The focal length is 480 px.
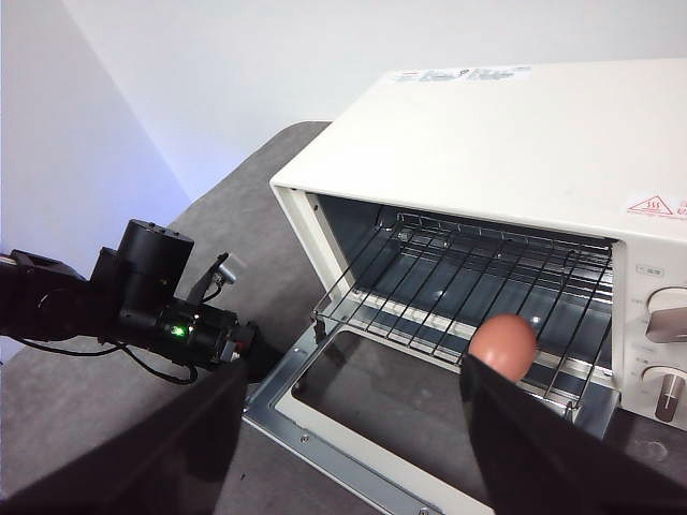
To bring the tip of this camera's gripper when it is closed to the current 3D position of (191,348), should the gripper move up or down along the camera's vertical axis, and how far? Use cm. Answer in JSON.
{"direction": "down", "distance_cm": 5.4}

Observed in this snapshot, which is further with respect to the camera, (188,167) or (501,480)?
(188,167)

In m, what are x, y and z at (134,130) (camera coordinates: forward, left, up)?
(1.437, 0.642, 0.372)

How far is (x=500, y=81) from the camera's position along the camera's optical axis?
451mm

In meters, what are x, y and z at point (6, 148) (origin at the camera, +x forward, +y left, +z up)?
(1.197, 0.852, 0.266)

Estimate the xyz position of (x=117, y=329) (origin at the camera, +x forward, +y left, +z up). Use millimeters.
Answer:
(415, 200, -63)

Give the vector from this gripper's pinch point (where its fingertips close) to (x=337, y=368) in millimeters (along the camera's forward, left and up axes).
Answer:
(396, 16, -91)

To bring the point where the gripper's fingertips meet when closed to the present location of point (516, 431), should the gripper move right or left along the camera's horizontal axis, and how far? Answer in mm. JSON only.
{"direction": "right", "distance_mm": 29}

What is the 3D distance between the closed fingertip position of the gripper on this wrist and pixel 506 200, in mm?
230

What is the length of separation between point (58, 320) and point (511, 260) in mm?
421

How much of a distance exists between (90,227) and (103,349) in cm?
86.4

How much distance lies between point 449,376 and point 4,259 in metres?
0.384

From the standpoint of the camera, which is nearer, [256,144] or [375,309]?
[375,309]

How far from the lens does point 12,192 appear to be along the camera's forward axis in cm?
122.9

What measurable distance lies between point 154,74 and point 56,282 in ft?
3.327

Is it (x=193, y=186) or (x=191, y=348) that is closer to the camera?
(x=191, y=348)

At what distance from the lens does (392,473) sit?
409 mm

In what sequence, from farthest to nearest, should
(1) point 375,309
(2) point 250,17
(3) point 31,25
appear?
1. (3) point 31,25
2. (2) point 250,17
3. (1) point 375,309

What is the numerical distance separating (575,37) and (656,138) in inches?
14.57

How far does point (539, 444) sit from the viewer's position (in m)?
0.080

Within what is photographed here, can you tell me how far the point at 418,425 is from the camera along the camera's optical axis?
1.451ft

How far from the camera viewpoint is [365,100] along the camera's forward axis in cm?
51.8

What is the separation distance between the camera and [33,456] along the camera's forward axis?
22.14 inches

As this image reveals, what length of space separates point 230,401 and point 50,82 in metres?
1.440

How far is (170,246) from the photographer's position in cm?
42.4

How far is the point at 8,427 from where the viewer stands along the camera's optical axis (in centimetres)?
61.3

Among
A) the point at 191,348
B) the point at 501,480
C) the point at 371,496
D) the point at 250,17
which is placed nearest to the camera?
the point at 501,480
